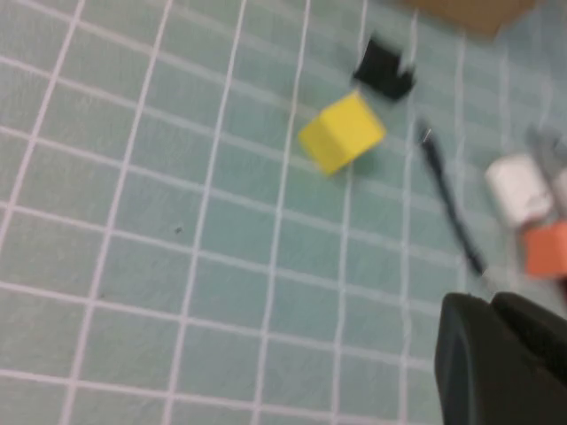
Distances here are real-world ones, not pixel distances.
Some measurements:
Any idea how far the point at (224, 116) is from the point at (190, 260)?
4.1 inches

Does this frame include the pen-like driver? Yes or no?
Yes

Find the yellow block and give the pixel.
(340, 133)

